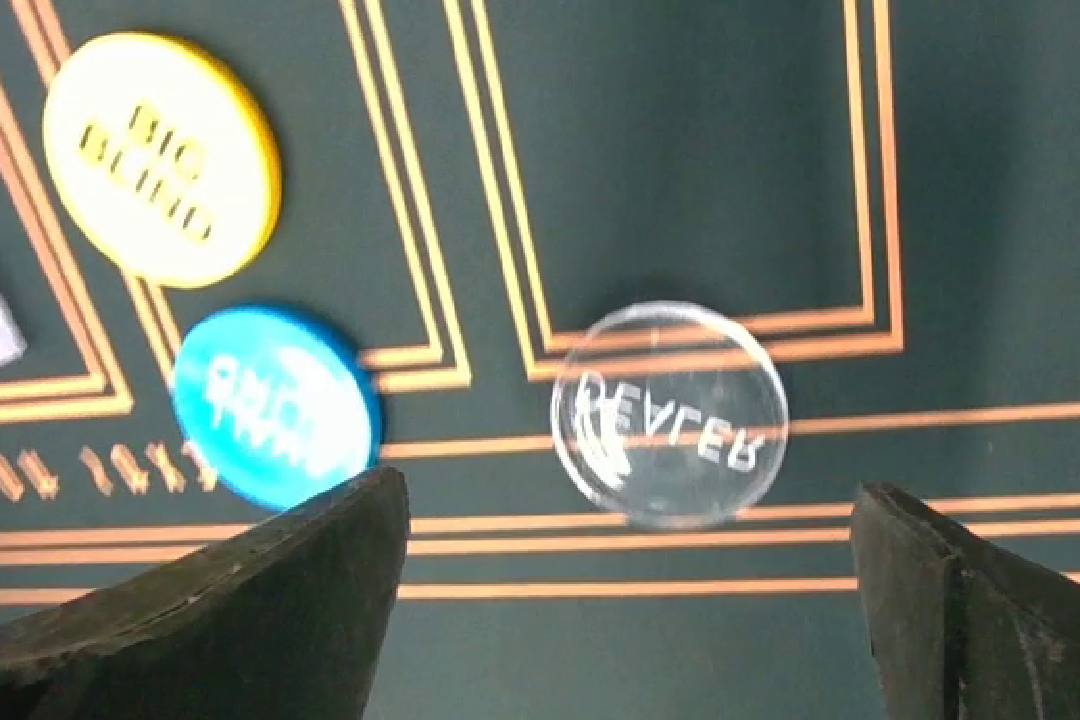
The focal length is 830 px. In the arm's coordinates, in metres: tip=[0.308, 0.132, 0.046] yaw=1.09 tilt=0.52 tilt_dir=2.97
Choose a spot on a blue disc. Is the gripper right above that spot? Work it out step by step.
Blue disc: at (279, 413)
Where the gripper would land: (656, 422)
Offset right in the picture ≈ -0.087 m
Offset up in the picture ≈ -0.002 m
Picture right, in the arm's axes = (cos(yaw), sin(yaw)) = (cos(1.09), sin(1.09)) = (0.462, 0.887)
Picture up, in the arm's axes = (-sin(yaw), cos(yaw)) = (-0.887, 0.462)
Move = offset right × picture right + offset up × picture up = -0.087 × (0.462, 0.887) + (-0.002) × (-0.887, 0.462) = (-0.038, -0.078) m
Target = tip + move = (0.308, 0.132) + (-0.038, -0.078) = (0.270, 0.054) m
Length of the move = √((-0.038)² + (-0.078)²) = 0.087 m
Lined up (within 0.02 m)? 0.087 ≥ 0.02, so no
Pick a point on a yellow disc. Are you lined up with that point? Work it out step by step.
Yellow disc: at (160, 144)
Where the gripper would land: (656, 422)
Offset right in the picture ≈ -0.101 m
Offset up in the picture ≈ 0.058 m
Picture right, in the arm's axes = (cos(yaw), sin(yaw)) = (cos(1.09), sin(1.09)) = (0.462, 0.887)
Picture up, in the arm's axes = (-sin(yaw), cos(yaw)) = (-0.887, 0.462)
Move = offset right × picture right + offset up × picture up = -0.101 × (0.462, 0.887) + 0.058 × (-0.887, 0.462) = (-0.098, -0.063) m
Target = tip + move = (0.308, 0.132) + (-0.098, -0.063) = (0.210, 0.069) m
Length of the move = √((-0.098)² + (-0.063)²) = 0.117 m
Lined up (within 0.02 m)? 0.117 ≥ 0.02, so no
